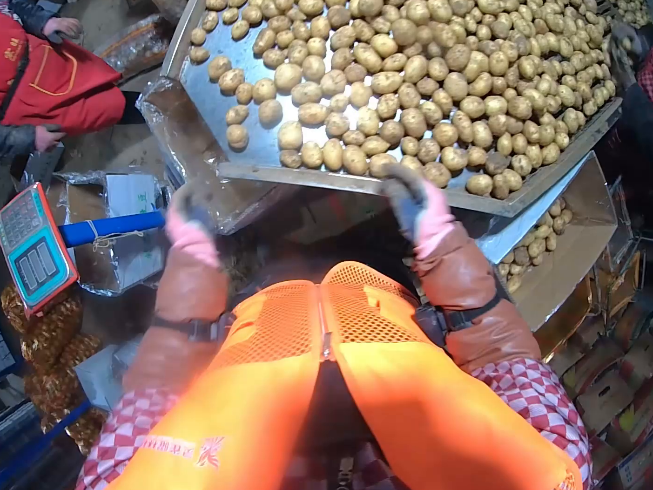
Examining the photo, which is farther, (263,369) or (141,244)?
(141,244)

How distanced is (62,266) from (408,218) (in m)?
0.62

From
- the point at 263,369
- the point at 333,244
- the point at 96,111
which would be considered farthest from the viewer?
the point at 333,244

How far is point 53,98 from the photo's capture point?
515 mm

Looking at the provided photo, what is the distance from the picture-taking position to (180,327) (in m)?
0.37

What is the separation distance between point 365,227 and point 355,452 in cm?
118.7

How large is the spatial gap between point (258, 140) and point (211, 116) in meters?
0.12

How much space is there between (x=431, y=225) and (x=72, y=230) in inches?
28.87

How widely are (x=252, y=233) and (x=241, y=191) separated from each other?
0.46 metres

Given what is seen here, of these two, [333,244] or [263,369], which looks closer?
[263,369]

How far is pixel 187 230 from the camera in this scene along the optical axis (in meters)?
0.39

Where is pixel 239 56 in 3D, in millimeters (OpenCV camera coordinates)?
(-172, -386, 477)

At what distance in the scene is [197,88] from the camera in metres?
0.50

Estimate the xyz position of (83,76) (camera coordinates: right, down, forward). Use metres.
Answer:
(-0.831, -0.574, 0.587)

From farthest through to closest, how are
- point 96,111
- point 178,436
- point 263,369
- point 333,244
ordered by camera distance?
point 333,244 > point 96,111 > point 263,369 > point 178,436

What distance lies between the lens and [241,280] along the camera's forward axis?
133.0 centimetres

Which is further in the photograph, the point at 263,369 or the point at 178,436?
the point at 263,369

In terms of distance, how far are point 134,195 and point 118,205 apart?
0.10 meters

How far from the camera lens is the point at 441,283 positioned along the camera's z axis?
36.0 centimetres

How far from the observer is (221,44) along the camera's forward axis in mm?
468

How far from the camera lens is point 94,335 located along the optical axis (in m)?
1.52

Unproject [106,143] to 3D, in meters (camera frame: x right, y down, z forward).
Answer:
(-1.255, -0.567, 1.208)

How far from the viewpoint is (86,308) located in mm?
1402
